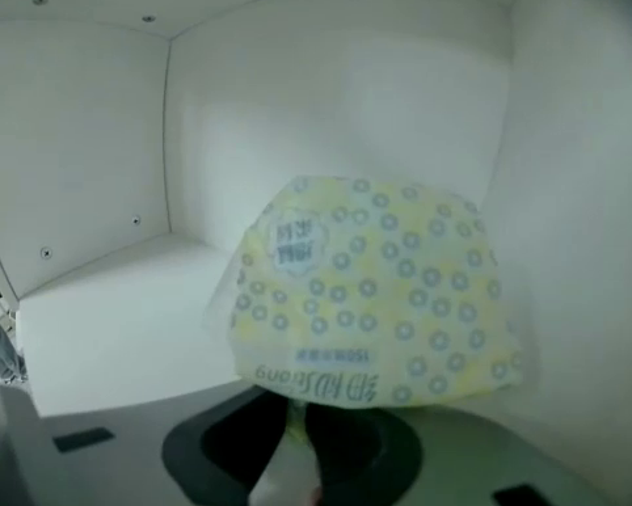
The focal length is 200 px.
pixel column 114, row 228 vs the white shelf at column 118, row 324 closest: The white shelf at column 118, row 324
pixel column 160, row 177 vs pixel column 278, row 150 closest: Pixel column 278, row 150
pixel column 289, row 164 vs pixel column 323, row 110 closest: Pixel column 323, row 110
pixel column 137, row 303 range from camera: 132 mm
pixel column 273, row 133 observed depth: 165 mm
Euclidean the white shelf at column 118, row 324–pixel column 278, row 150: 201 mm
dist pixel column 137, row 303 to pixel column 273, row 133: 197 mm
